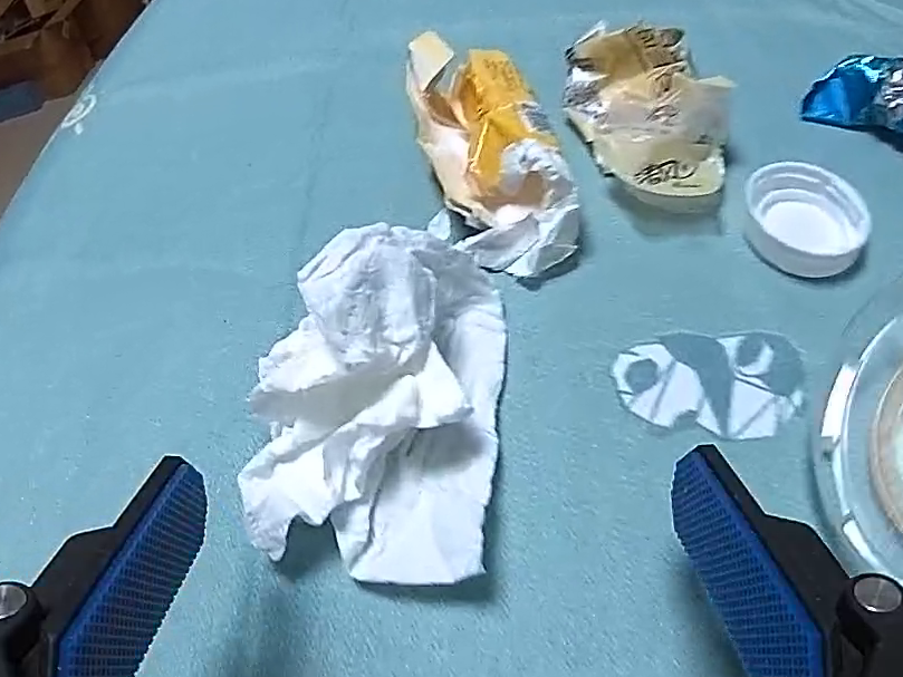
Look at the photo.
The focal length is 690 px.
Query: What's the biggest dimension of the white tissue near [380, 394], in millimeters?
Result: 79 mm
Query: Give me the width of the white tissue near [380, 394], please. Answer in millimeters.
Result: 55 mm
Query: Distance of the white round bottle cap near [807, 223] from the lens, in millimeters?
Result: 185 mm
